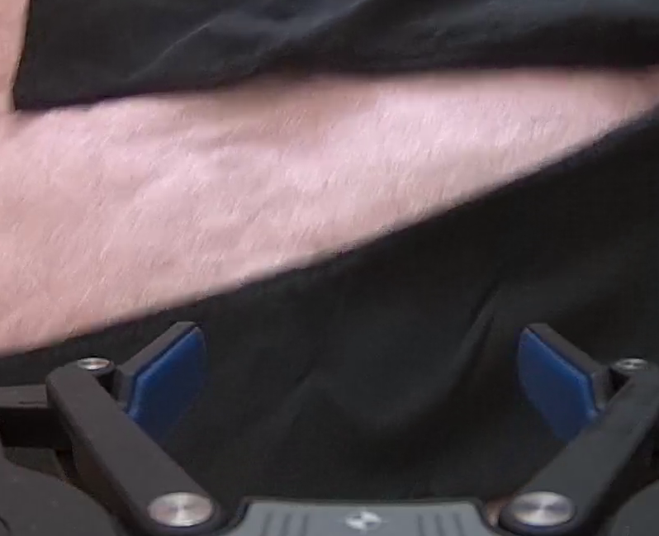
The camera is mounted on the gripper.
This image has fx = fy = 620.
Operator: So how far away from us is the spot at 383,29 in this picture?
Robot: roughly 43.0 cm
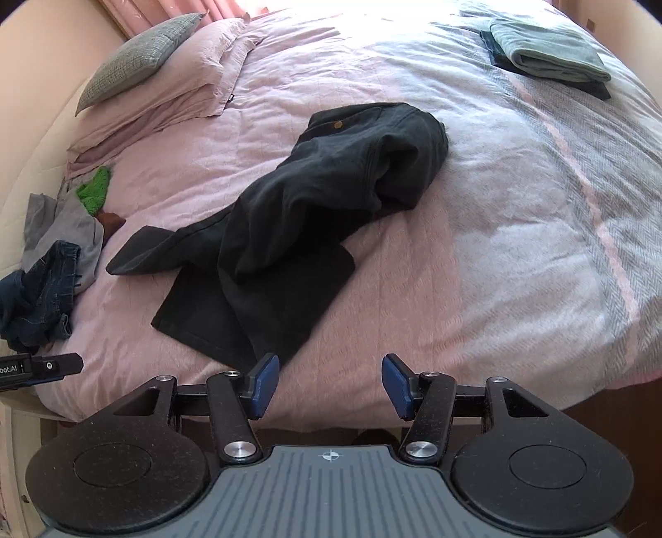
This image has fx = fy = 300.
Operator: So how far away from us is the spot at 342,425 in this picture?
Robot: roughly 40.2 cm
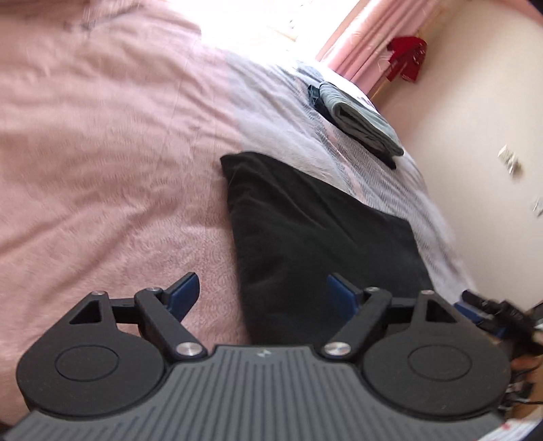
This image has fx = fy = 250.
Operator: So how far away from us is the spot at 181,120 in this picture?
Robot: roughly 33.3 cm
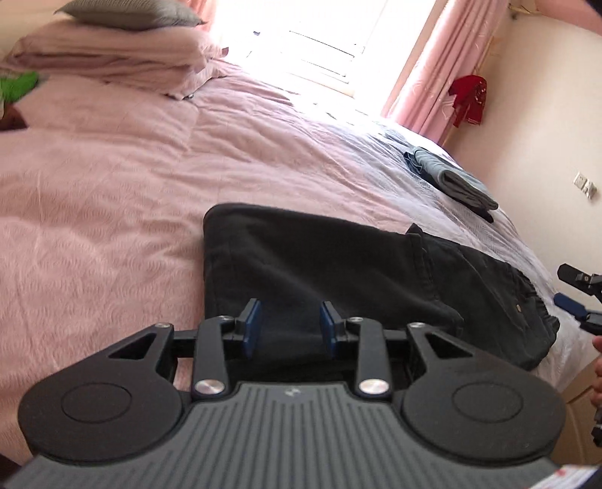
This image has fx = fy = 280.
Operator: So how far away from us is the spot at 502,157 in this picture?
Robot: roughly 165.4 cm
